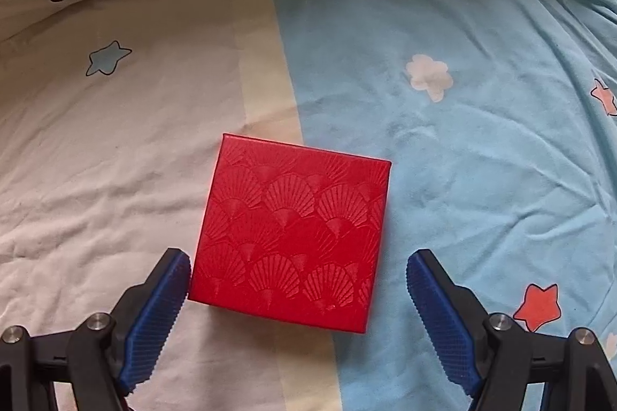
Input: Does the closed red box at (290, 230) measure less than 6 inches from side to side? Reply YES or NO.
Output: YES
